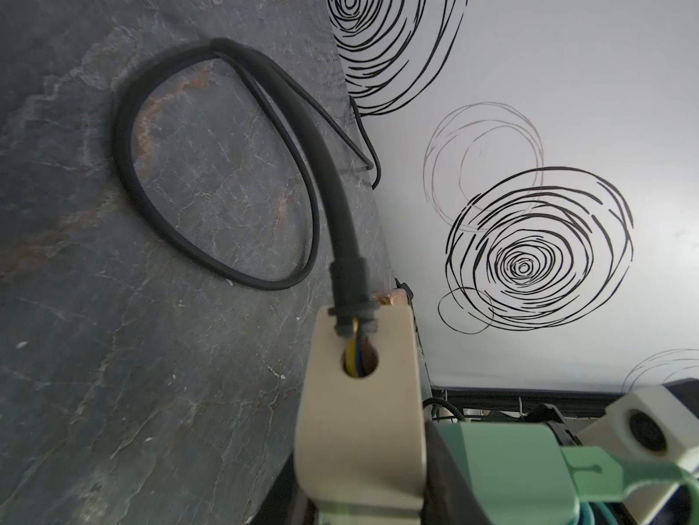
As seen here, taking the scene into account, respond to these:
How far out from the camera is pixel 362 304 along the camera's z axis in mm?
76

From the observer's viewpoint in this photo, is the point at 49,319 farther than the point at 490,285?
No

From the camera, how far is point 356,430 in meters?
0.06

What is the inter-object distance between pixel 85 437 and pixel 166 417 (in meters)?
0.03

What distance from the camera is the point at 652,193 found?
42.2 cm

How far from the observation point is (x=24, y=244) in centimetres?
11.9

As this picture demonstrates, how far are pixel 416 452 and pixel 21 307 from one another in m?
0.15

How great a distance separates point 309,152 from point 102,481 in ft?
0.52

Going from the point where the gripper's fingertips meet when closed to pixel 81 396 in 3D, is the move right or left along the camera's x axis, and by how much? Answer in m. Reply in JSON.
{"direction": "left", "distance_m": 0.117}

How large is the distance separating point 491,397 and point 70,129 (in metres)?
0.84

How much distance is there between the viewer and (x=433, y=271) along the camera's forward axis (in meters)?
0.60

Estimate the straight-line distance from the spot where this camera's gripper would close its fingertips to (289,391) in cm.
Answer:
17.3

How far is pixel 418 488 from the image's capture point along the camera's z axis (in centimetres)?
6.1

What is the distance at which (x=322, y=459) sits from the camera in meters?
0.06

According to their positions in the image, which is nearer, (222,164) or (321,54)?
(222,164)

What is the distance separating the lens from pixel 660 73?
362 millimetres

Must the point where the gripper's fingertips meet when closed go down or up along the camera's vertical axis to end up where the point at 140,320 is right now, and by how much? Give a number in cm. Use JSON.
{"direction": "up", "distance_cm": 2.5}

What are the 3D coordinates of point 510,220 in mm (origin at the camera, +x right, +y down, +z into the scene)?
(289, -71, 508)

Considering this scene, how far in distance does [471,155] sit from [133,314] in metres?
0.49

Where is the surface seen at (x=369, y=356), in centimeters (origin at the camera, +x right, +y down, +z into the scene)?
(0.5, 2.3, 7.6)

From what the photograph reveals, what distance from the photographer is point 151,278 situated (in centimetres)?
15.9

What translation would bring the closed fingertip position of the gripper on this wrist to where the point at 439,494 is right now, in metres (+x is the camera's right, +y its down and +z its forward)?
(0.014, -0.002, -0.030)

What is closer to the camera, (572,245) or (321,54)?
(321,54)

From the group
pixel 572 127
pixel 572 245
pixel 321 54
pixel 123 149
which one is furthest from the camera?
pixel 572 245

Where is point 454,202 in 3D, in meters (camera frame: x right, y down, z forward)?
(0.192, -0.102, 0.523)

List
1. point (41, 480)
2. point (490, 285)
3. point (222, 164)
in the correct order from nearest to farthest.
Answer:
1. point (41, 480)
2. point (222, 164)
3. point (490, 285)
